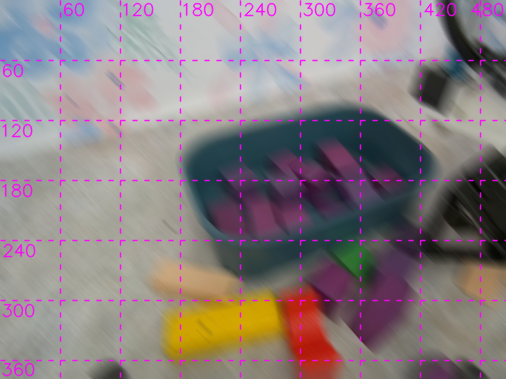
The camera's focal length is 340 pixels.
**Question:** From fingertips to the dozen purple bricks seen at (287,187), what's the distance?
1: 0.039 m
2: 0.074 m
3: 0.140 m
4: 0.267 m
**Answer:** 4

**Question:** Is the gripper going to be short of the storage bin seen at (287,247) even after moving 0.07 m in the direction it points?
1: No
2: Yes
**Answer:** 2

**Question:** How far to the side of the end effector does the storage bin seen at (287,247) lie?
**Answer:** 0.004 m to the left.

